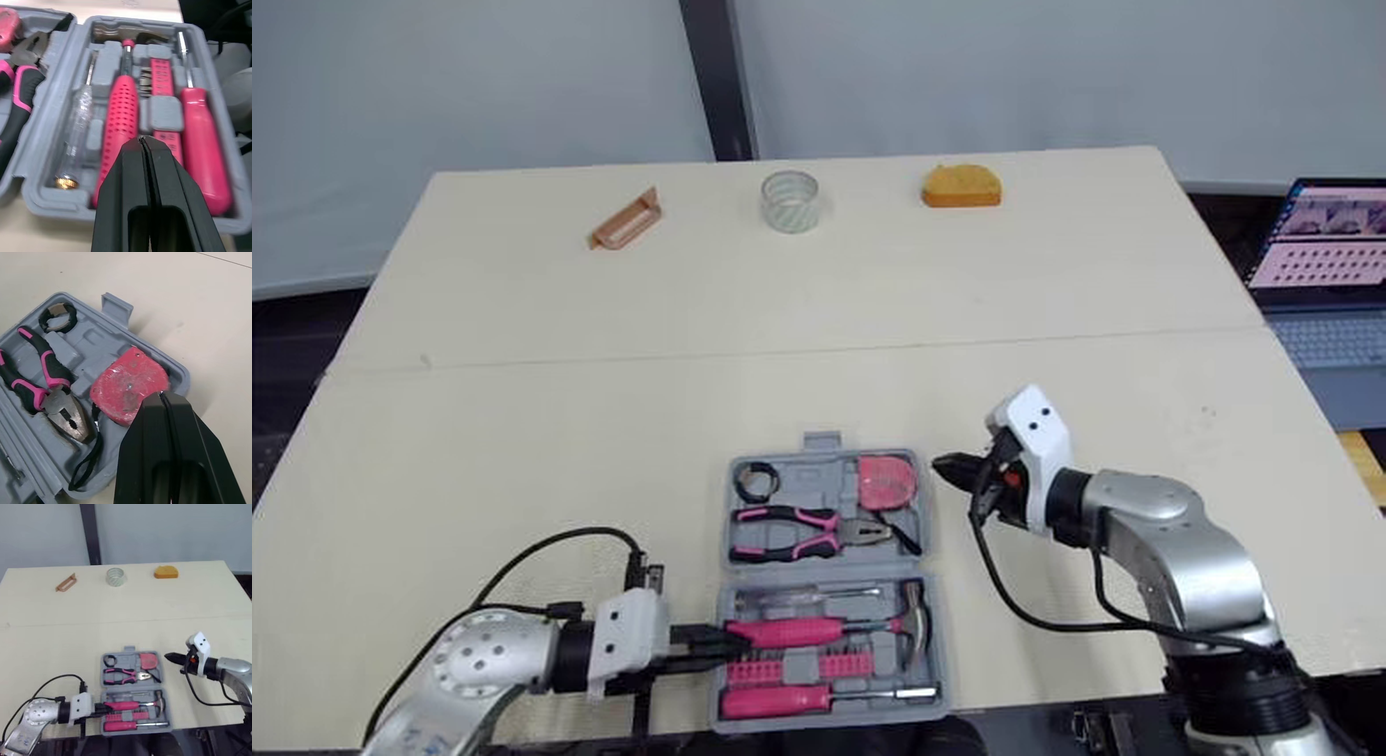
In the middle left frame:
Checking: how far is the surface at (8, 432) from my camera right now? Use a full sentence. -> The distance between the lens and the surface at (8, 432) is 183 millimetres.
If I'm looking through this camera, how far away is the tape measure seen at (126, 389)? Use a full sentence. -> The tape measure seen at (126, 389) is at a depth of 158 millimetres.
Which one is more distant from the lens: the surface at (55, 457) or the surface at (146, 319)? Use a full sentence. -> When the surface at (55, 457) and the surface at (146, 319) are compared by camera distance, the farther is the surface at (146, 319).
